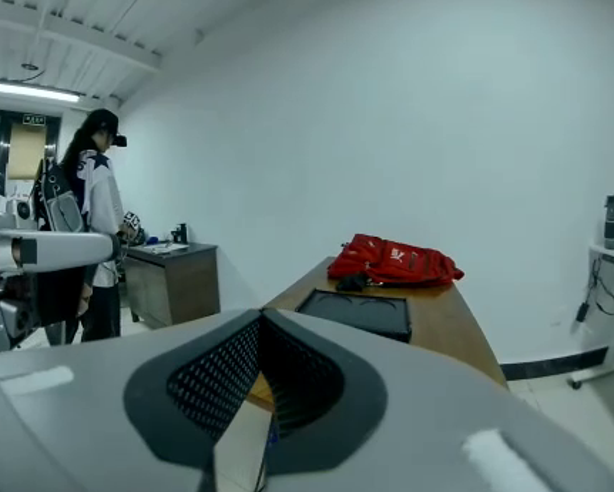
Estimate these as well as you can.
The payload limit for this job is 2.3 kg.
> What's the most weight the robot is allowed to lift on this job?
The payload limit for this job is 2.3 kg.
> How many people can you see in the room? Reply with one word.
One
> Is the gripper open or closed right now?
I can't tell, because no gripper fingers are clearly visible in this view.
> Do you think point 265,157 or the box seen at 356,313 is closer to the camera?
the box seen at 356,313
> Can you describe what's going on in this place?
It's a plain room with pale walls, where a wooden table holds a red bag and a shallow black tray. On the left, a person in a dark cap with a backpack stands near a dark cabinet with various items on top. Grey and white robot parts fill the foreground and the left edge.
